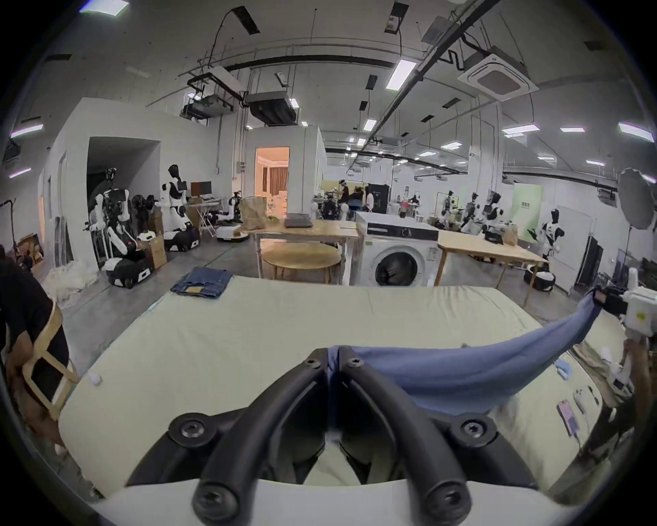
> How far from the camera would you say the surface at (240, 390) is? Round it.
15 inches.
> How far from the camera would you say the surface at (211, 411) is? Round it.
12 inches.
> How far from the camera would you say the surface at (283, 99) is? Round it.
143 inches.
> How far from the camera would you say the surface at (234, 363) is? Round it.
19 inches.
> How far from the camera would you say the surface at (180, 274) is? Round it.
81 inches.
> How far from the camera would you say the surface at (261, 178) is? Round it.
241 inches.
